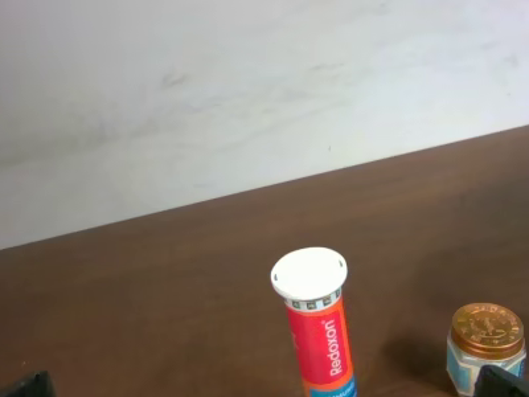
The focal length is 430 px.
The arm nudges the jar directly toward the tube. In which image direction does the jar move, left or right? Answer in JSON.
=> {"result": "left"}
If the image were flipped top-to-bottom, would the jar lie to the left or right of the tube? Answer in JSON.
=> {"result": "right"}
